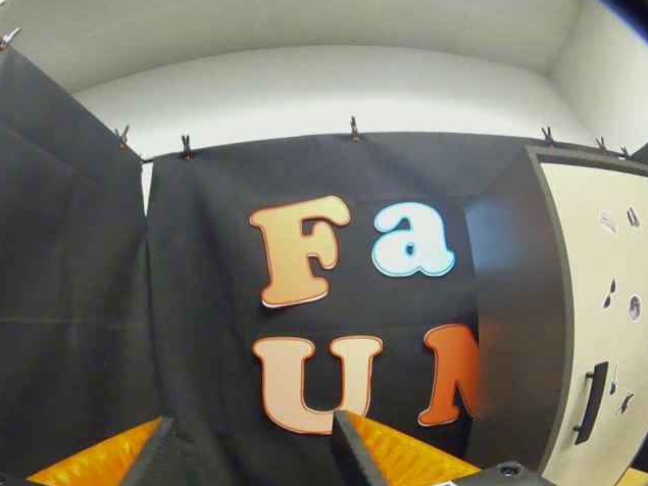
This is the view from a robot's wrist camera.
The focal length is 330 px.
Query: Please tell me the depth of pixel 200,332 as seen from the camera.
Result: 77.7 cm
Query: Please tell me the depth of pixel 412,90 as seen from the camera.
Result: 145.4 cm
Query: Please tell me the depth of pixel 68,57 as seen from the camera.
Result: 121.7 cm
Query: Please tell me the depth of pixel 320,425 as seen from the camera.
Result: 67.9 cm
